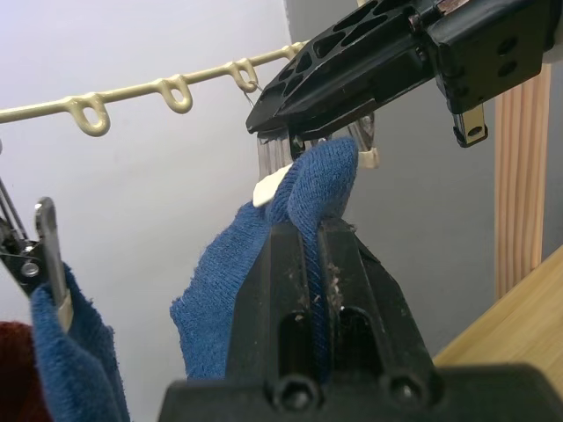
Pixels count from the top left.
Determine whether pixel <279, 268> or pixel <215, 266> is closer to the camera.
Answer: Pixel <279, 268>, it seems.
Estimate the distance between the camera and pixel <371, 333>. (in millimeters)
Answer: 60 mm, roughly.
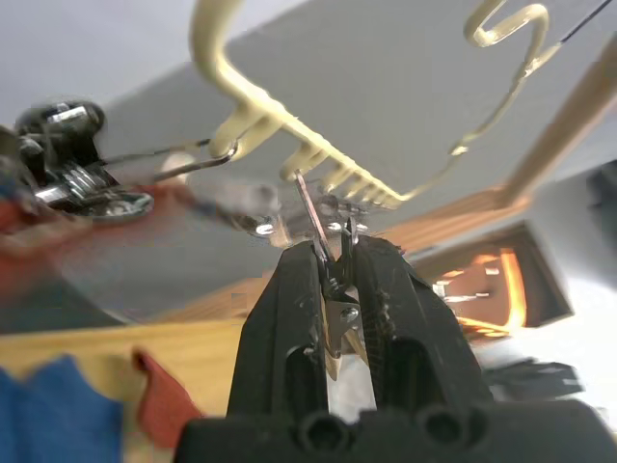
Determine whether pixel <319, 315> or pixel <79, 379> is closer to the camera.
Answer: Pixel <319, 315>, it seems.
Estimate the distance between the camera and pixel <46, 337>. (in millimeters)
Answer: 292 mm, roughly.
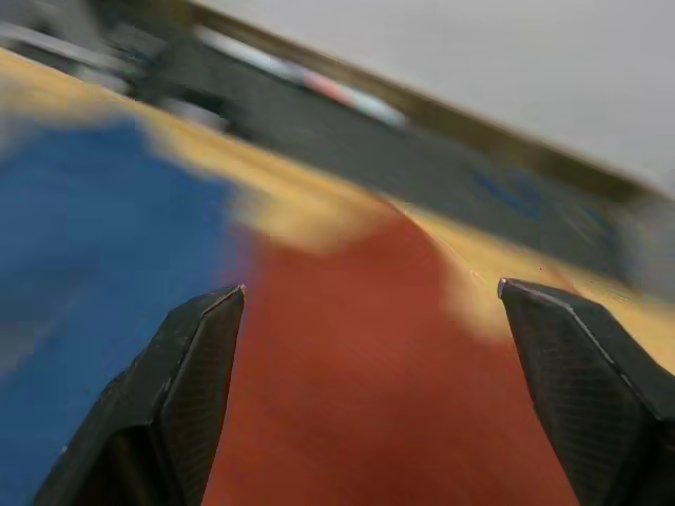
Estimate the distance between the camera and pixel <384, 91>. (in millimeters)
Answer: 1081 mm, roughly.
